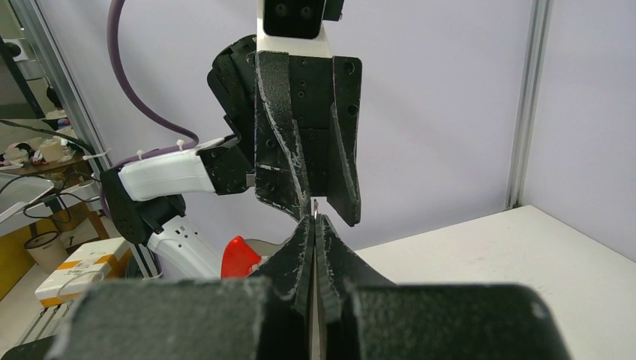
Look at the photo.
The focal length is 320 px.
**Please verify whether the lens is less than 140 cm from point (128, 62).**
Yep

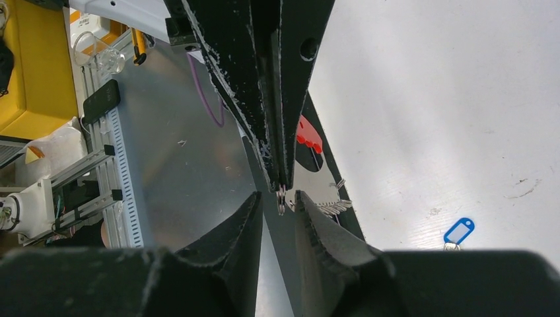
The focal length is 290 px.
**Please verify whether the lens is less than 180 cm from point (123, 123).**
Yep

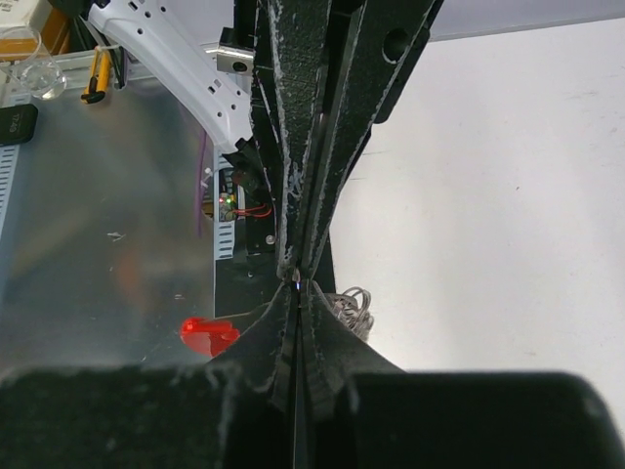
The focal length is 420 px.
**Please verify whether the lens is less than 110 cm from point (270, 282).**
Yep

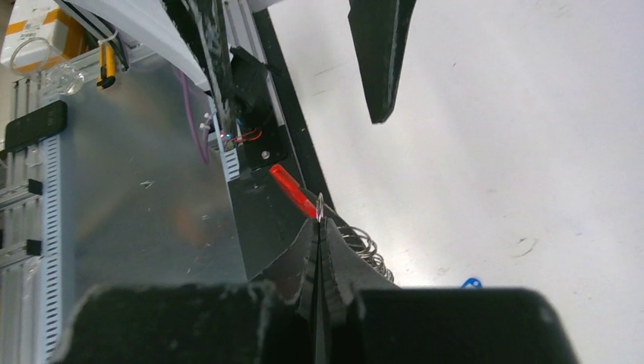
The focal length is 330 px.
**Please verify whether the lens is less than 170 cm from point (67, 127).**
Yep

